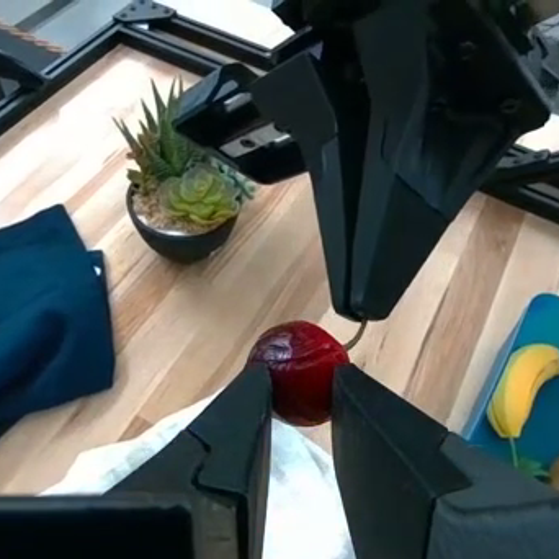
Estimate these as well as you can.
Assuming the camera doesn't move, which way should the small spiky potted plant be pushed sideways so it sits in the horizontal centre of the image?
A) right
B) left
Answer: A
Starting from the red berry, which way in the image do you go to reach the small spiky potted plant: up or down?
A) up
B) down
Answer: A
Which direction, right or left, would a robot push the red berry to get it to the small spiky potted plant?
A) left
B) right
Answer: A
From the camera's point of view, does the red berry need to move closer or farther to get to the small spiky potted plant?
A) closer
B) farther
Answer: B
